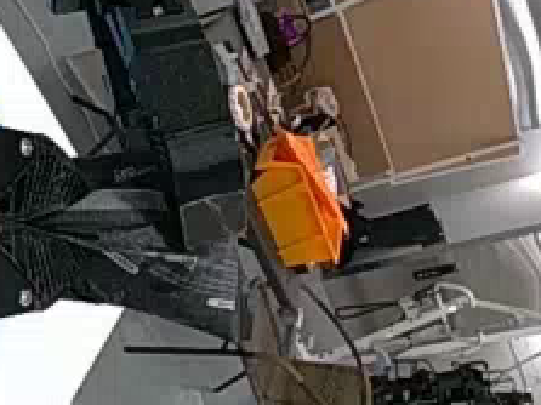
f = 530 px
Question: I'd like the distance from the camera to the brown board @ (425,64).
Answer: I'd say 3.343 metres.

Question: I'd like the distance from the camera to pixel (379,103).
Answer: I'd say 3.487 metres.

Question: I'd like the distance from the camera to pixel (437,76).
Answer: I'd say 3.362 metres.

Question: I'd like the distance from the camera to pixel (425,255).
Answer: I'd say 5.043 metres.

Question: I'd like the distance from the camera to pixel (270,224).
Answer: I'd say 1.461 metres.

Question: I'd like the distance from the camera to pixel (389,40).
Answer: I'd say 3.308 metres.

